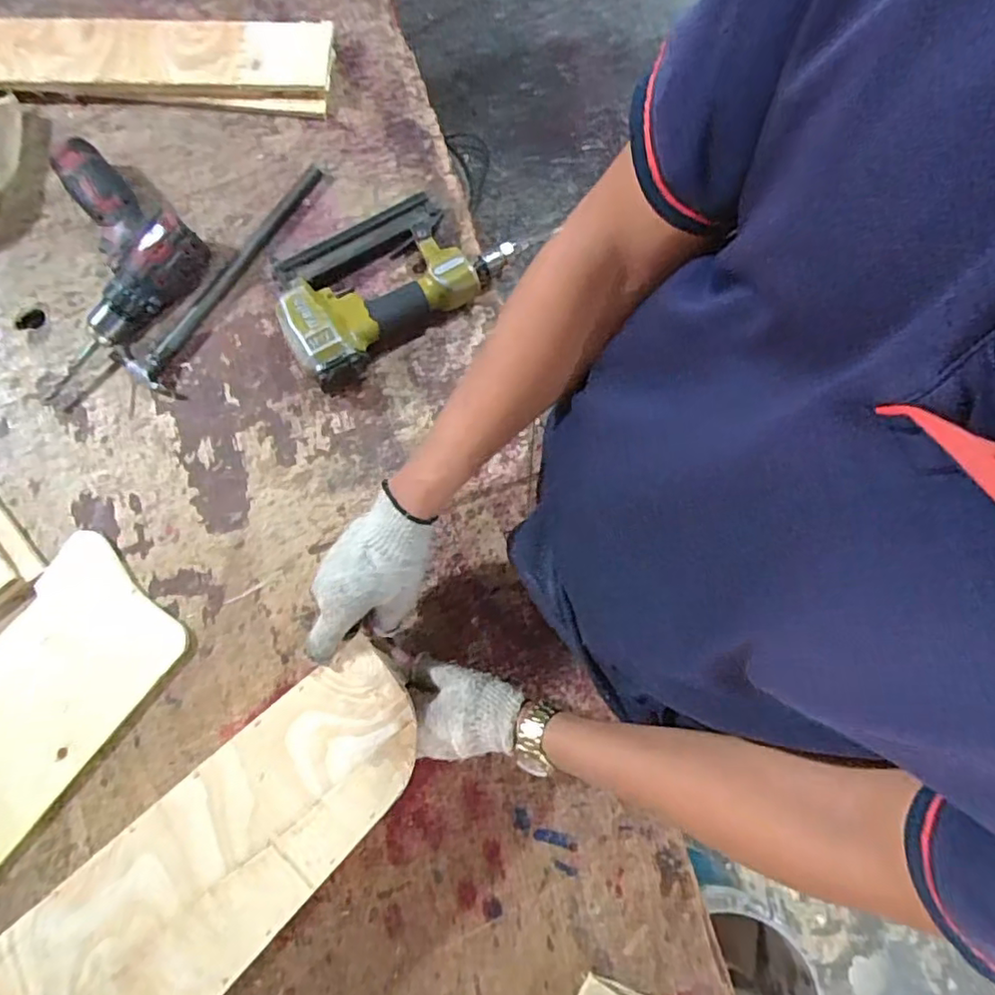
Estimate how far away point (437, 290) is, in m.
0.610
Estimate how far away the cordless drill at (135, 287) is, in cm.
63.2
